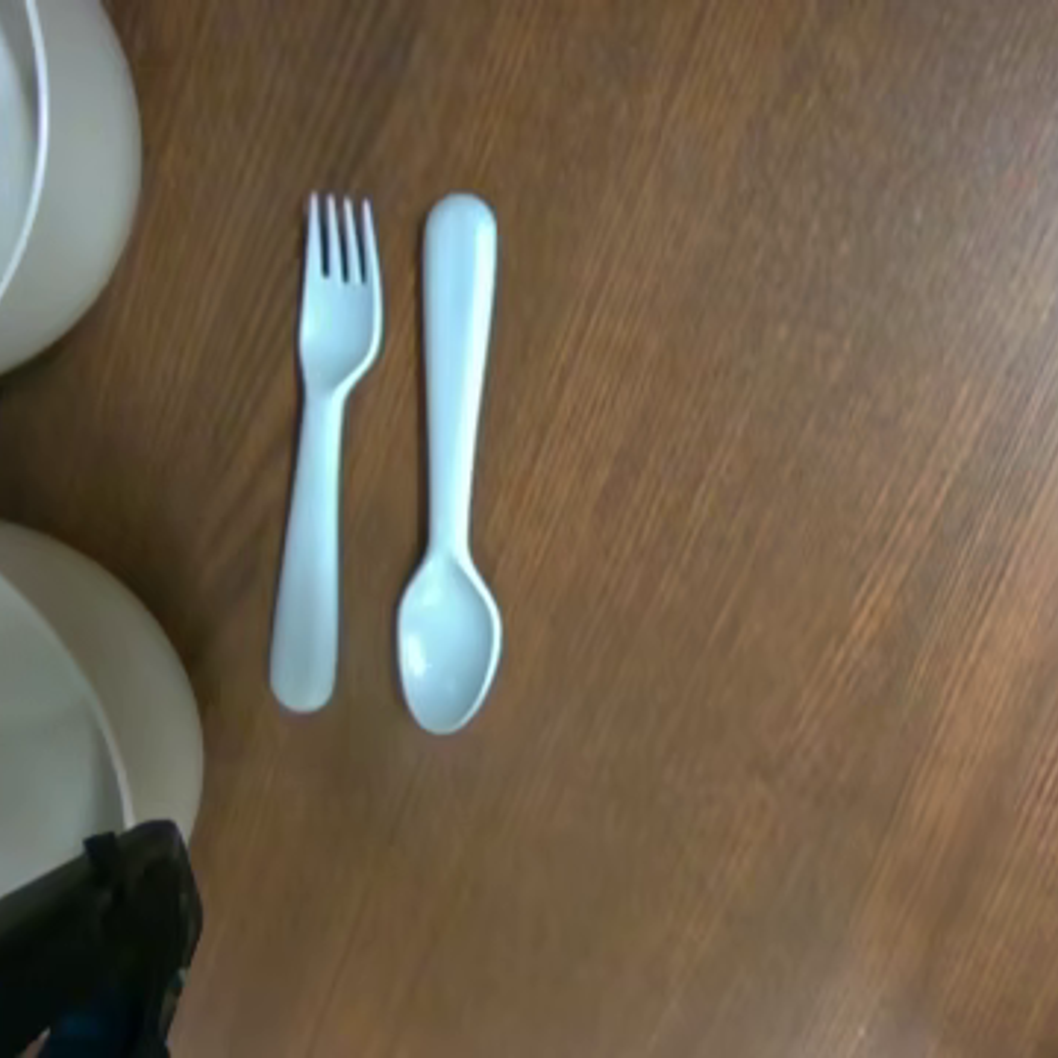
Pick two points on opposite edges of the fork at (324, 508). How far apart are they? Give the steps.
Physical size ≈ 16.1 cm
Edge pixels: (307, 711), (350, 201)
Apparent size = √((350 − 307)² + (711 − 201)²) = 512 px
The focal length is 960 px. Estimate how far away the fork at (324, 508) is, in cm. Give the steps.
Depth = focal length × physical size / apparent size = 960 × 16.1 / 512 = 30.2 cm
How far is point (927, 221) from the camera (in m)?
0.27
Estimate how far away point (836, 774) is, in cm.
29.6
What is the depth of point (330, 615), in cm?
30.3
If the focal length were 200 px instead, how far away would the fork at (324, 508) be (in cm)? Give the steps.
Depth = focal length × physical size / apparent size = 200 × 16.1 / 512 = 6.3 cm
